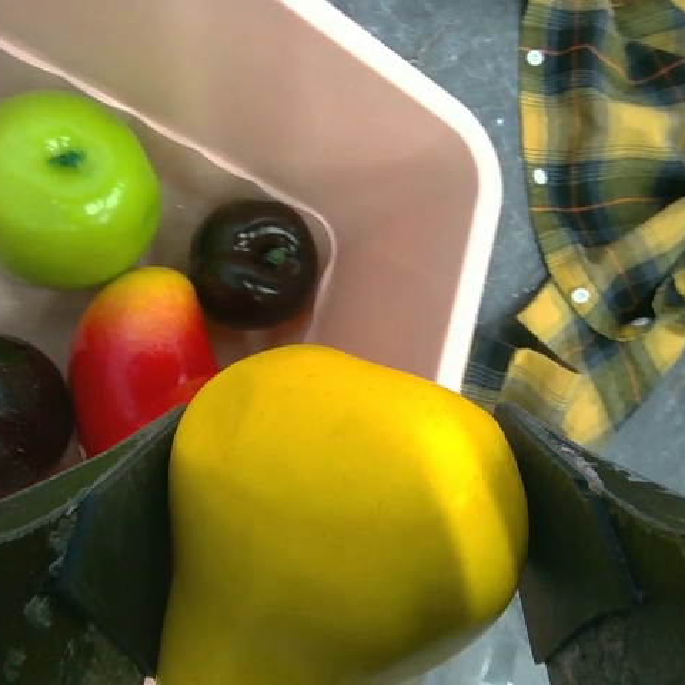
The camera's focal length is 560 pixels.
1. If the camera focused exactly on the yellow fruit at column 350, row 527, would the red fruit at column 143, row 357 be blurred because it lies in front of the focus or behind the focus?
Behind the focus.
2. Would a rightward sideways sweep of the gripper, in the camera's view, be the direction that could clip the red fruit at column 143, row 357?
No.
3. Which side of the red fruit at column 143, row 357 would you tap to send it away from the middle of the picture, right or left?
Right.
